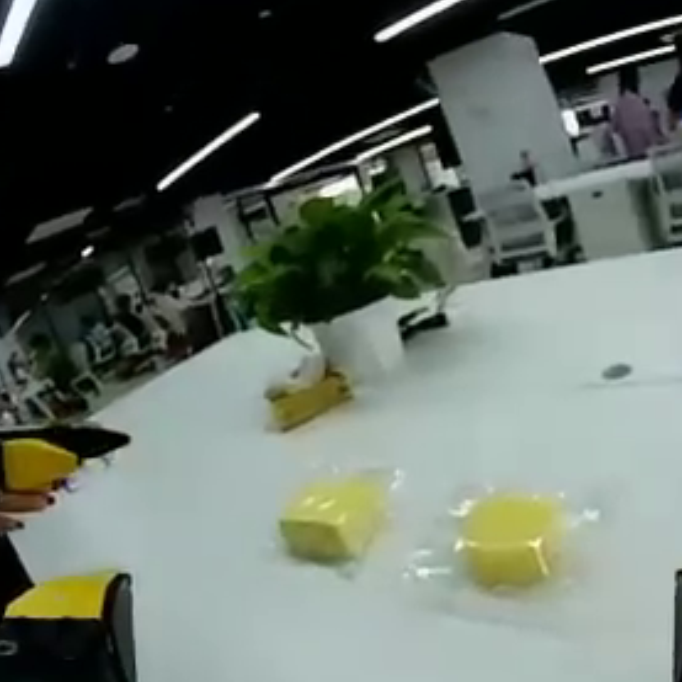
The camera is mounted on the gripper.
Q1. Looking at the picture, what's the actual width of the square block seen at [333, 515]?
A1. approx. 9.6 cm

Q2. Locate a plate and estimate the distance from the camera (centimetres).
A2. I can't see the plate here.

